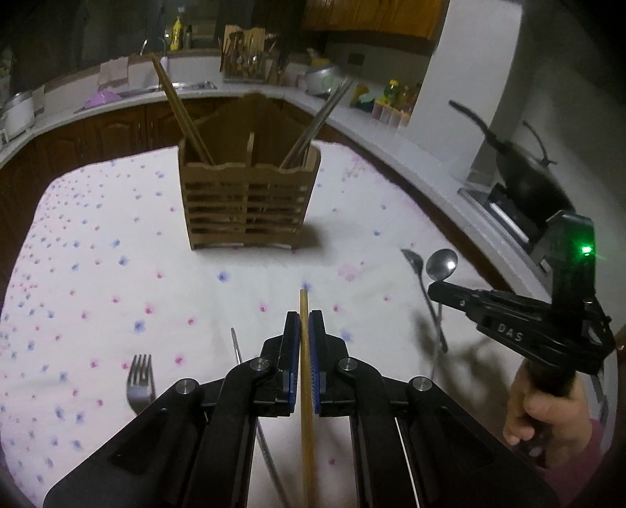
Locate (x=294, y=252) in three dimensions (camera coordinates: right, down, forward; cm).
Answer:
(-1.0, -0.6, 31.8)

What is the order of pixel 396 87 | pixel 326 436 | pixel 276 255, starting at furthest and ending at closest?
pixel 396 87, pixel 276 255, pixel 326 436

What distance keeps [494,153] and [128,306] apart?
1078 millimetres

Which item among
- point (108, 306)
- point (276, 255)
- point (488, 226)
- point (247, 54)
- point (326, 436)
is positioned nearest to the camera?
point (326, 436)

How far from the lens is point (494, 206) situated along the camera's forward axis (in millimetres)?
512

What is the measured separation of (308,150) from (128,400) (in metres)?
0.321

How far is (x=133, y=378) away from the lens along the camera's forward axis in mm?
161

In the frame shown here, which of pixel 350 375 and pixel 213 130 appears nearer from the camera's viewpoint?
pixel 350 375

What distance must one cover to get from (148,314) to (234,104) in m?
0.246

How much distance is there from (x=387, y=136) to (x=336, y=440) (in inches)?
34.38

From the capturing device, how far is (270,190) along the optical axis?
9.92 inches

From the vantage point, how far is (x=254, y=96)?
0.226 m

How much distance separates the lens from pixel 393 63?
97.9 centimetres

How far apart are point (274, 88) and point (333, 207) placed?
1196mm

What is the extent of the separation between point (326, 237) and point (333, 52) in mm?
1859

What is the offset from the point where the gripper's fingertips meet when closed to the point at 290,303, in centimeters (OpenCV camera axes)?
(-1.1, 1.6, 13.1)

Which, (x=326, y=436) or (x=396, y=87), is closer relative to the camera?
(x=326, y=436)

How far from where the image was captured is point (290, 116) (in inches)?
41.04

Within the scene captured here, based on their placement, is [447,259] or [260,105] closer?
[447,259]

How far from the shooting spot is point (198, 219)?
0.854 ft

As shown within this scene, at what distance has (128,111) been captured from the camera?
76.7 centimetres

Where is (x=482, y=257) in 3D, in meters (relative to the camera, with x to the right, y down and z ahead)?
(0.371, 0.001, 0.392)

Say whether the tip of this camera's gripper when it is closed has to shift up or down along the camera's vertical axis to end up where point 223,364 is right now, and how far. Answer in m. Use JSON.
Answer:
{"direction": "down", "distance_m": 0.063}

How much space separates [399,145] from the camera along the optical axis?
695 mm

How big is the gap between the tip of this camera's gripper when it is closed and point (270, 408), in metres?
0.069

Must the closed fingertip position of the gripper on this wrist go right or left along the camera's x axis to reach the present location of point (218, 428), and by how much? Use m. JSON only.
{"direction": "left", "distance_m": 0.021}

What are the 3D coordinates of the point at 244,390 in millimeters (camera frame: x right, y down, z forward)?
(-17, 41, 64)
